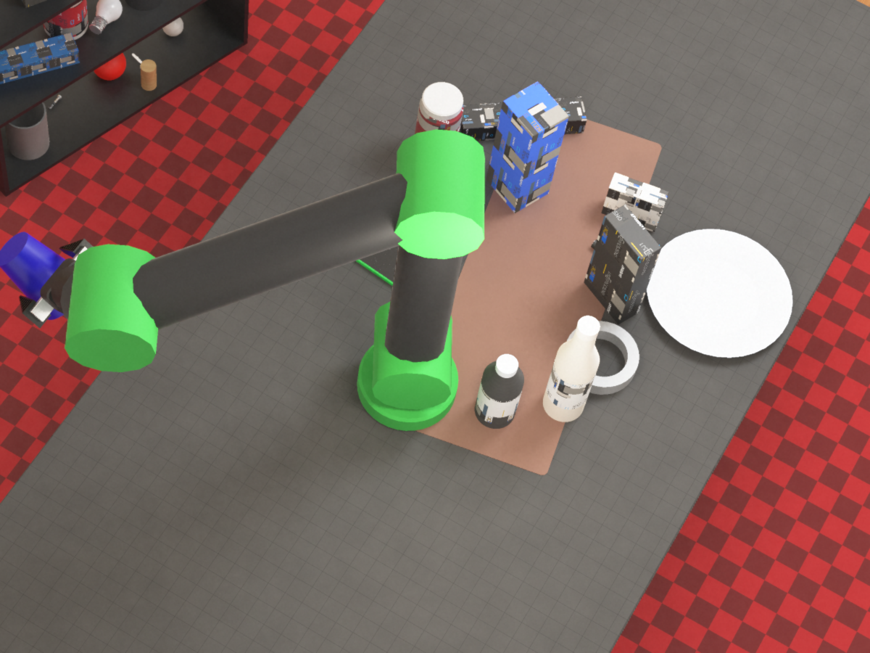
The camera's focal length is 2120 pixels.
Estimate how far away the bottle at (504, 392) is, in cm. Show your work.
Physical size ≈ 5.6 cm
Endpoints: (480, 386), (519, 396)
Size in the image = √((519 − 480)² + (396 − 386)²) = 40 px
Distance = focal length × physical size ÷ size in the image = 2120 × 5.6 ÷ 40 = 296.8 cm
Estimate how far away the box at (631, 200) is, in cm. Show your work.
Physical size ≈ 8.4 cm
Endpoints: (608, 192), (661, 211)
Size in the image = √((661 − 608)² + (211 − 192)²) = 56 px
Distance = focal length × physical size ÷ size in the image = 2120 × 8.4 ÷ 56 = 318.0 cm
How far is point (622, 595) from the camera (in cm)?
291.9
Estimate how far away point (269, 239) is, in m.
2.555
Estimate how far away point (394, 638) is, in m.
2.856
